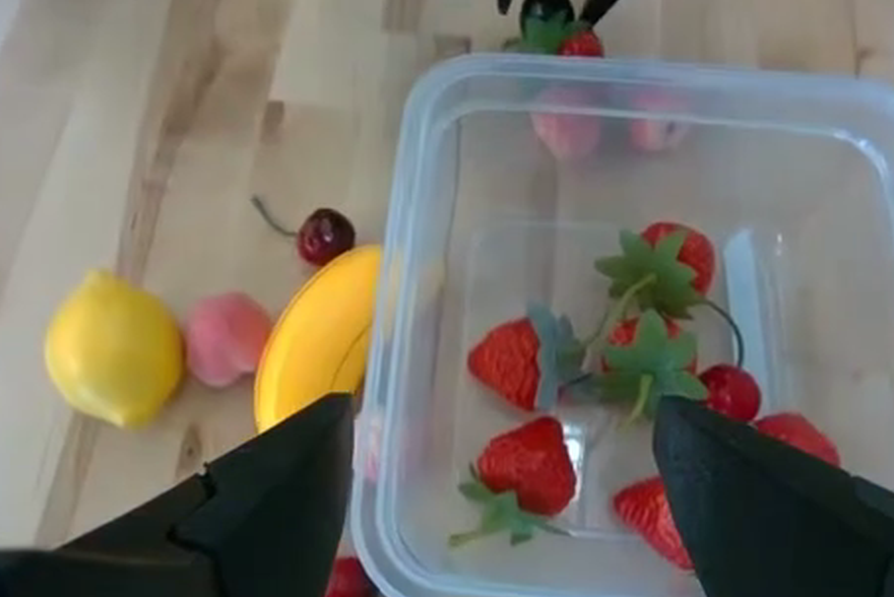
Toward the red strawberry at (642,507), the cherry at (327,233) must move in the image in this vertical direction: down.
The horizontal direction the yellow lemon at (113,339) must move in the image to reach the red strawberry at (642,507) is right.
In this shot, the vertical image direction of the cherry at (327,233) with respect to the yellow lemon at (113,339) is up.
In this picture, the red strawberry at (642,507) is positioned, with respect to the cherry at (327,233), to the right.
